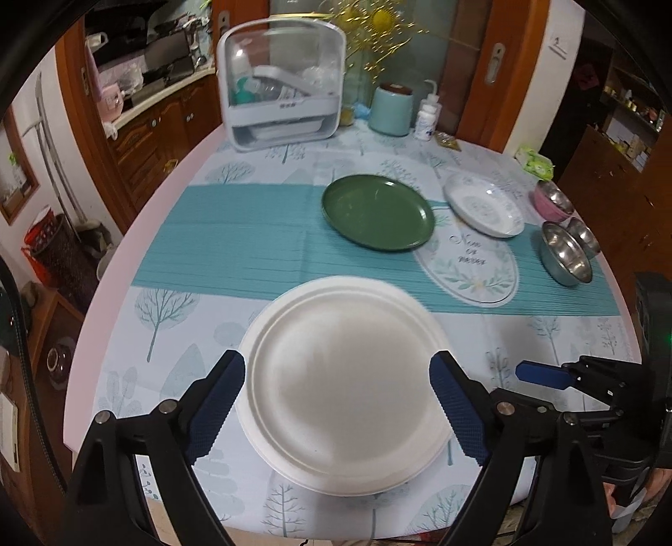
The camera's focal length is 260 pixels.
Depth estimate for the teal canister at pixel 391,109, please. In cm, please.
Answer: approximately 52.4 centimetres
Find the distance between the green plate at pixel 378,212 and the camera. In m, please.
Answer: approximately 0.388 metres
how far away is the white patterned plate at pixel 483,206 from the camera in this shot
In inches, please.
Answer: approximately 17.3 inches
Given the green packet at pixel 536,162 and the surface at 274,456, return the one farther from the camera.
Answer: the green packet at pixel 536,162
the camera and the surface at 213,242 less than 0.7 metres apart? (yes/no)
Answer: yes
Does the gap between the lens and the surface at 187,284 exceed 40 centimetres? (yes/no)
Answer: no
